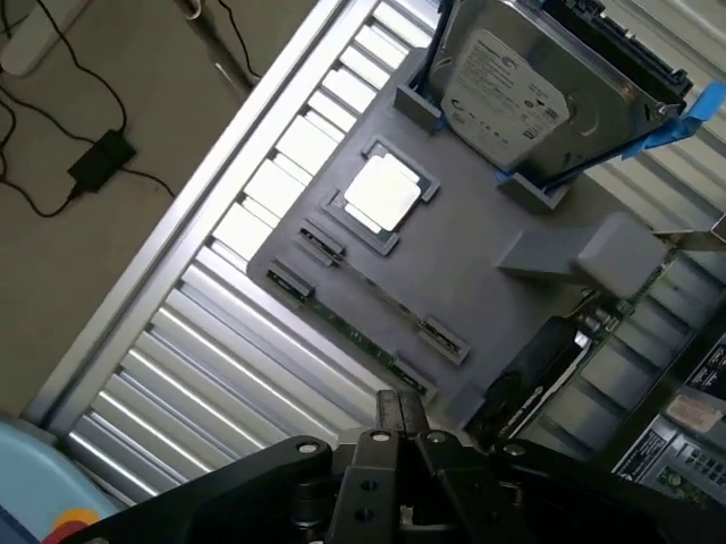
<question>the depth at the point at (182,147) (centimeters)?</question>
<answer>116.9 cm.</answer>
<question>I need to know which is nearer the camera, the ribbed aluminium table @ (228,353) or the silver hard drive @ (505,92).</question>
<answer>The silver hard drive.</answer>
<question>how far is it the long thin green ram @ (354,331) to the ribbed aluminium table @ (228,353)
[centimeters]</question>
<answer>9.8 cm.</answer>
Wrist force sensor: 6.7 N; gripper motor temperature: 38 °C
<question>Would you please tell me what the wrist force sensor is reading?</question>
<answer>The wrist force sensor is reading 6.7 N.</answer>
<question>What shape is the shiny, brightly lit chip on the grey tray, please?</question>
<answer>Roughly square.</answer>
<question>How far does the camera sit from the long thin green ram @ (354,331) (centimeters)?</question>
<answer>31.8 cm.</answer>
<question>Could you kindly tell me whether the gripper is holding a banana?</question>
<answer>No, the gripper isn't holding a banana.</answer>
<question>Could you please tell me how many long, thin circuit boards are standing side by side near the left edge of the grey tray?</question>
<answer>Two boards.</answer>
